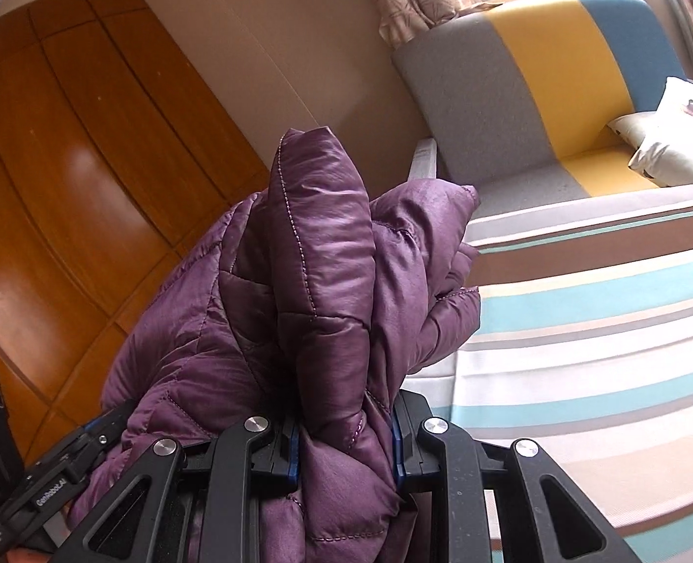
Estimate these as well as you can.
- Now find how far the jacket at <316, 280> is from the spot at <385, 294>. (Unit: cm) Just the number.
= 2.4
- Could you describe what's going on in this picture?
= A black two-jawed gripper is pinching a bunched-up purple quilted garment, which looks like a puffy jacket. Behind it are a glossy brown wooden surface, a striped cloth covering a flat surface, and a seat with grey, yellow and blue panels. Some pale cushions sit at the right edge.
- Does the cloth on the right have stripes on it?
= Yes, it has stripes in white, brown, turquoise and other colours.
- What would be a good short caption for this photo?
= Gripper holding a purple quilted garment
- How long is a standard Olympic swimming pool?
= An Olympic swimming pool is 50 metres long.
